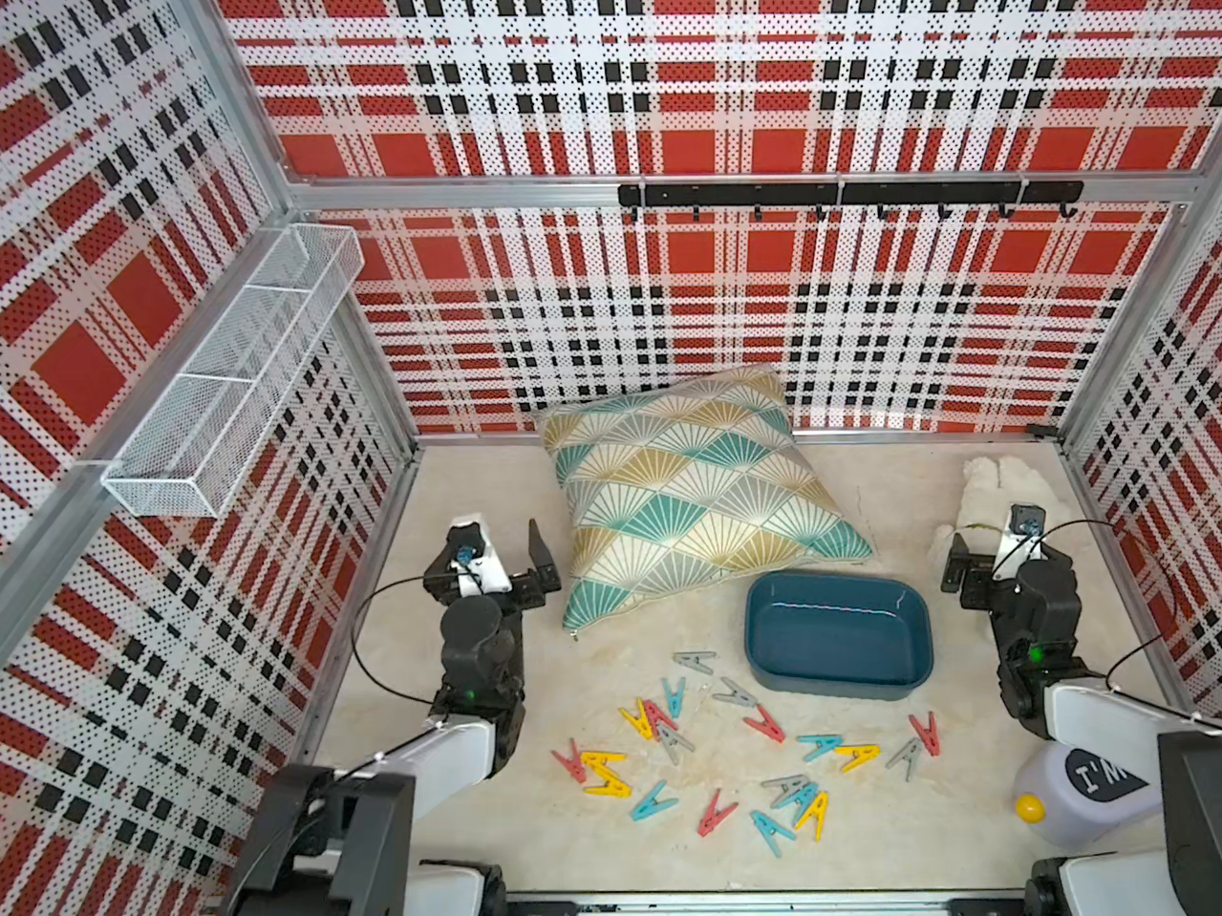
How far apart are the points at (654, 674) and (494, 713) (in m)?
0.309
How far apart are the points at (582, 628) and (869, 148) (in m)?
0.724
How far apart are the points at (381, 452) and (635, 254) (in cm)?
57.5
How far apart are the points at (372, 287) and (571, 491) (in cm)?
44.3
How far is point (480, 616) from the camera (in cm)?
66.2
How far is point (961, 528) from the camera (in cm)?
101.8
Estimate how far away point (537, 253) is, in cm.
101.3
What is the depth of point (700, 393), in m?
1.106
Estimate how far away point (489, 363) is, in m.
1.178
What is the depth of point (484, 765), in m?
0.636
